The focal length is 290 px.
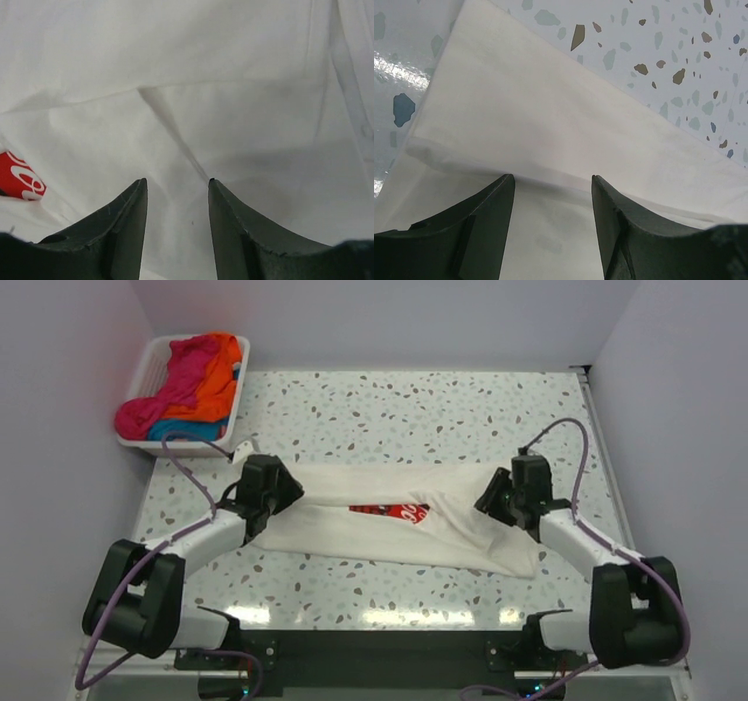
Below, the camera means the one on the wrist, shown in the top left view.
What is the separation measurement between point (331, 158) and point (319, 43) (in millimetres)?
60

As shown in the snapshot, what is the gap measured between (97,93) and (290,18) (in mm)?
130

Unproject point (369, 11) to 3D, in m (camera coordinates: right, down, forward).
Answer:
(0.083, -0.059, 0.134)

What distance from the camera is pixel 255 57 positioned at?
157 mm

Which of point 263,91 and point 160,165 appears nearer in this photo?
point 263,91

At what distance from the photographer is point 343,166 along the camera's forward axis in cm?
15.2

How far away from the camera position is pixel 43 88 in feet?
0.718

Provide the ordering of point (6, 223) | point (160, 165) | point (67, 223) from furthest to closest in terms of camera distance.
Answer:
point (6, 223)
point (67, 223)
point (160, 165)

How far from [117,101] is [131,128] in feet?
0.068

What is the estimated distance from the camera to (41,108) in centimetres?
22.4

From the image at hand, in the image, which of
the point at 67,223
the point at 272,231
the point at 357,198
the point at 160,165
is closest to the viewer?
the point at 272,231

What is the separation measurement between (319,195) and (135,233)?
0.107 meters

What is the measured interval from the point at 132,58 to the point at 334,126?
125 mm

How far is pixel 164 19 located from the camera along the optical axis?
171mm

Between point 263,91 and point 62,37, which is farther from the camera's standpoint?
point 62,37

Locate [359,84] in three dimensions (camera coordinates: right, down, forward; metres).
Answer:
(0.084, -0.027, 0.141)

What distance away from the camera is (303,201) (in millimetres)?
163

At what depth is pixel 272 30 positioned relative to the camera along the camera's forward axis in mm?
150

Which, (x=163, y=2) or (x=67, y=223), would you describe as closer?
(x=163, y=2)

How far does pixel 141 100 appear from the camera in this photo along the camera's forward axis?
18.9 centimetres

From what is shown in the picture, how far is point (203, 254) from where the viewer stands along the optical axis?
19.8cm

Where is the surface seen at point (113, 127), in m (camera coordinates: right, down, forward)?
(-0.052, -0.009, 0.202)

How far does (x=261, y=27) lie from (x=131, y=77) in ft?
0.279
